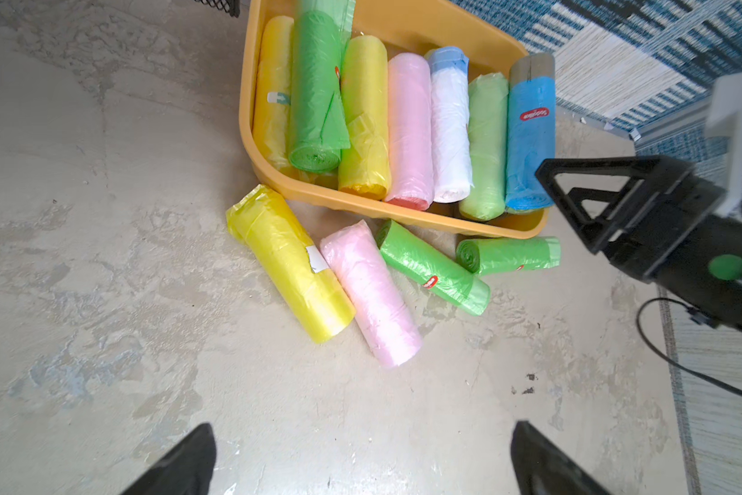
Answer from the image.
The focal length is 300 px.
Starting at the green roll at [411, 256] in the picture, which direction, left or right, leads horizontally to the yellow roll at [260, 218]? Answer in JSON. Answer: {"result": "left"}
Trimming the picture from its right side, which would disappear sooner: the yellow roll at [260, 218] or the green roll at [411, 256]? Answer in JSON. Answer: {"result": "the green roll"}
